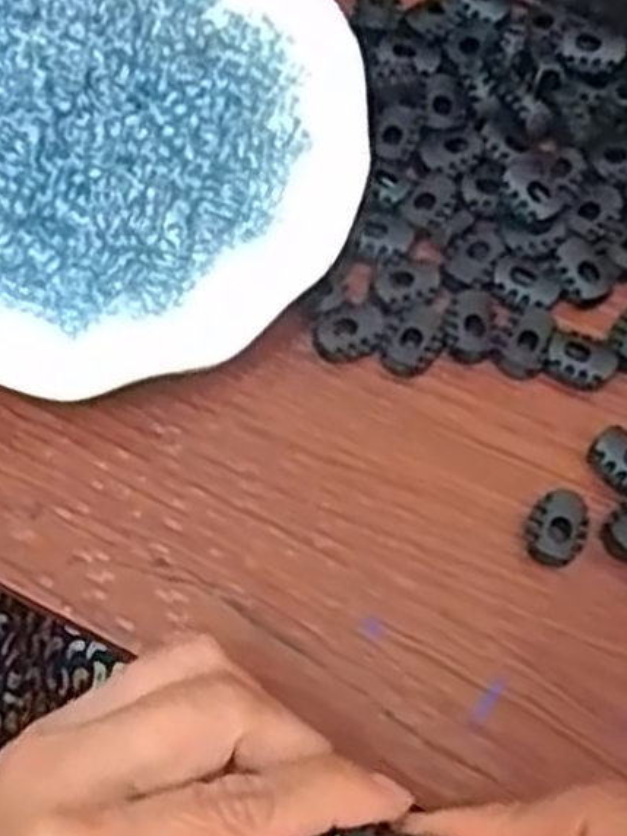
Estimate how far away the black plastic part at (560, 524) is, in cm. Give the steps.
Opposite edges: (557, 489), (556, 569)
True size ≈ 2.4 cm
Size in pixels = sqrt((557 - 556)^2 + (569 - 489)^2) = 80 px
Focal length ≈ 1130 px
Depth = focal length * true size / size in pixels = 1130 * 2.4 / 80 = 33.9 cm
